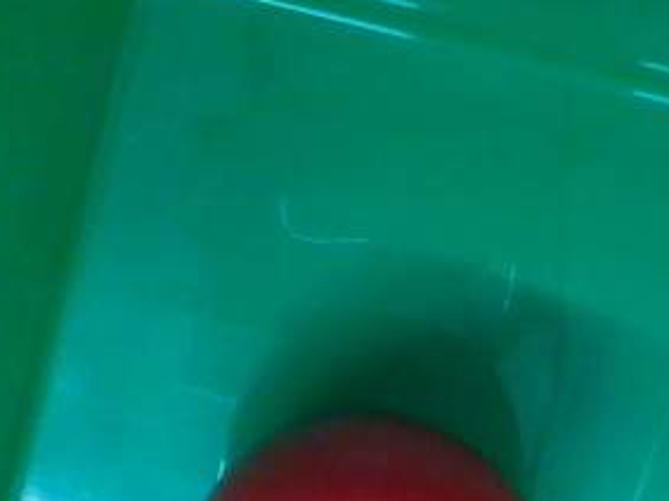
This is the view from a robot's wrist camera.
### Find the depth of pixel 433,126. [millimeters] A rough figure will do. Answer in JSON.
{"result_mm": 312}

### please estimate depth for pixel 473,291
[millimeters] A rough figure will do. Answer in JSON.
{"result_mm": 320}

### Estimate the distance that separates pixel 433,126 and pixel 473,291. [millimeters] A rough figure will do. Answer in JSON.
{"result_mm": 38}

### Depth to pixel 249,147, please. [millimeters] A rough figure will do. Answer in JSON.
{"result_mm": 315}

